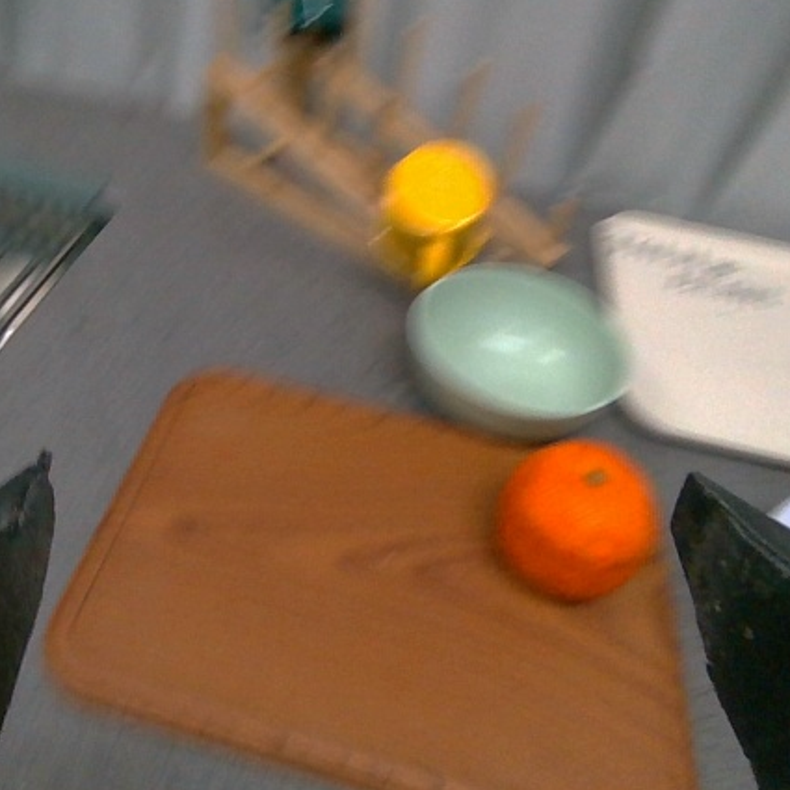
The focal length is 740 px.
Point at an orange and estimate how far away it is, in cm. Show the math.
Location: (577, 510)
Endpoints: (520, 464), (632, 575)
Span in the image = sqrt((632 - 520)^2 + (575 - 464)^2) = 158 px
True span: about 7.4 cm
Depth = focal length * true span / span in the image = 740 * 7.4 / 158 = 34.7 cm
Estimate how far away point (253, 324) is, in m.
0.560
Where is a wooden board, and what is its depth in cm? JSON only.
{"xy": [292, 597], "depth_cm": 38.4}
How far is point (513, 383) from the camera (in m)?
0.520
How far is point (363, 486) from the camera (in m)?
0.440
